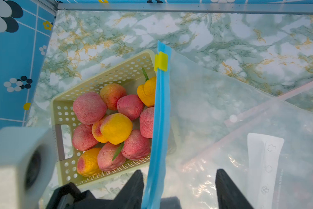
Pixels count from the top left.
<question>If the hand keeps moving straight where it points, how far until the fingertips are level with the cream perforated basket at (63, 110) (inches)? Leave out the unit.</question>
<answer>9.9</answer>
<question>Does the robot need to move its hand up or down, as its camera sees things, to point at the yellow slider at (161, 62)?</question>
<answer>up</answer>
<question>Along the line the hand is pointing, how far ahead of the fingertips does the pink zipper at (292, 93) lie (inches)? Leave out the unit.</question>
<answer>8.2</answer>
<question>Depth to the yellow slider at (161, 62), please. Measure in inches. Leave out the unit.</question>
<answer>4.4</answer>
